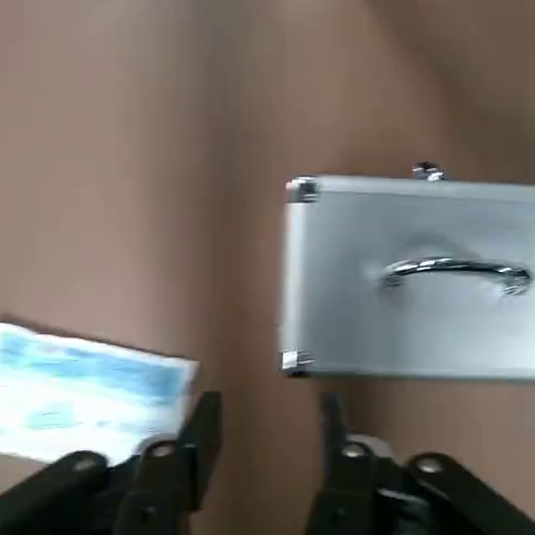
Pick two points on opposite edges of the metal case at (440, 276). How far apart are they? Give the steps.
True size ≈ 15.5 cm
Edge pixels: (436, 377), (445, 181)
Size in pixels = √((445 − 436)² + (377 − 181)²) = 196 px
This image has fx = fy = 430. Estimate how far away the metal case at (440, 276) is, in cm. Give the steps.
Distance = focal length × true size ÷ size in pixels = 430 × 15.5 ÷ 196 = 34.0 cm
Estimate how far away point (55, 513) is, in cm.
9.3
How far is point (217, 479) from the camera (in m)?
0.494
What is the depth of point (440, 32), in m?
0.474
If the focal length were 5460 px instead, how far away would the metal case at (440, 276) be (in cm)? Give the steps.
Distance = focal length × true size ÷ size in pixels = 5460 × 15.5 ÷ 196 = 431.8 cm
